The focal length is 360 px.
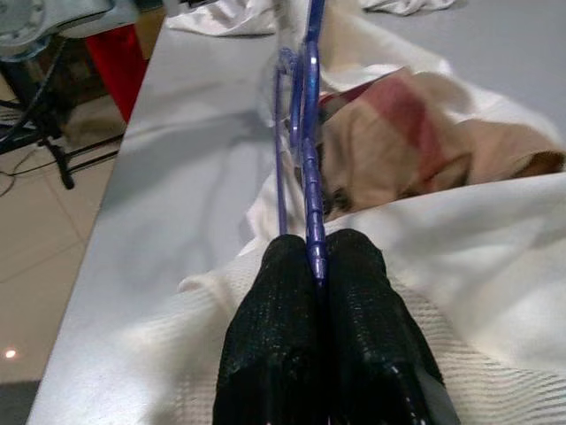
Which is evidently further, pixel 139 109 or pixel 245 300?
pixel 139 109

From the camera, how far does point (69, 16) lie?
219 mm

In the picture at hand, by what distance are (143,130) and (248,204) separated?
172 mm

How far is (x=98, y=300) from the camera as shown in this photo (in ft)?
0.68

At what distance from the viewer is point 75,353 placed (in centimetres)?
18.4

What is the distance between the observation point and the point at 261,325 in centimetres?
6.2

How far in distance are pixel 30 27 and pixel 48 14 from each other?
0.01m

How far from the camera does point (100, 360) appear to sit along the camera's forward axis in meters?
0.18

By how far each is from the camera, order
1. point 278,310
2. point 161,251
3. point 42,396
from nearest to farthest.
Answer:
point 278,310 → point 42,396 → point 161,251

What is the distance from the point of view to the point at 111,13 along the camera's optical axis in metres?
0.24

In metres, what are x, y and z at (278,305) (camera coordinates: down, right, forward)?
(0.018, -0.001, 0.066)

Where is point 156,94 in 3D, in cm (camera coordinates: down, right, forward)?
(-13.4, -14.7, 41.7)

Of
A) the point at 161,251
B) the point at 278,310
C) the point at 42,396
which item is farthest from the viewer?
the point at 161,251

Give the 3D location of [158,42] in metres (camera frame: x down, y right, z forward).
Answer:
(-0.268, -0.200, 0.573)

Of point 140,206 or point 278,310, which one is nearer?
point 278,310

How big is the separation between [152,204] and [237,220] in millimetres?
73

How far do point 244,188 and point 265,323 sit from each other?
0.687 ft

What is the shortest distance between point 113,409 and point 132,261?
0.296 ft

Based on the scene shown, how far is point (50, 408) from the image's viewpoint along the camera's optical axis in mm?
166

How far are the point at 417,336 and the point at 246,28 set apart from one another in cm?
55.7

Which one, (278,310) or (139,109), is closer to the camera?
(278,310)

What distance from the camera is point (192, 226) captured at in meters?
0.24

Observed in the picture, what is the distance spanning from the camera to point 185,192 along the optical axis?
27.3 cm
